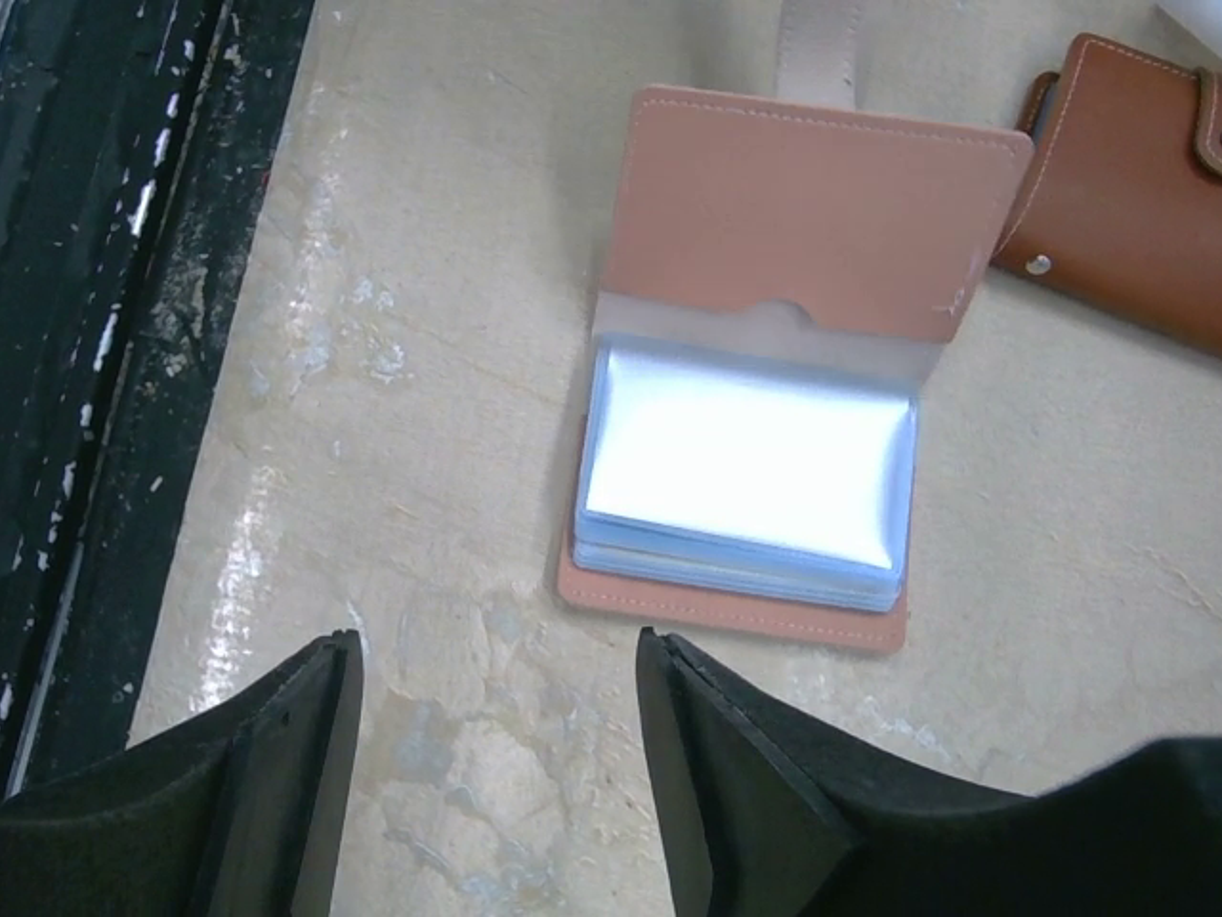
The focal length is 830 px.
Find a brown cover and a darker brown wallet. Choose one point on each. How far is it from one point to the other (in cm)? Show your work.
Brown cover: at (825, 209), depth ≈ 22.6 cm
Darker brown wallet: at (1156, 220), depth ≈ 24.8 cm
Offset in the image plane ≈ 10.9 cm
Depth offset = 24.8 - 22.6 = 2.2 cm
Total distance = √(offset in the image plane² + depth offset²) = √(10.9² + 2.2²) = 11.1 cm
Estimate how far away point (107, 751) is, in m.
0.250
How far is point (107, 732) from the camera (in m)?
0.251
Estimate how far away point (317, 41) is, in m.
0.280
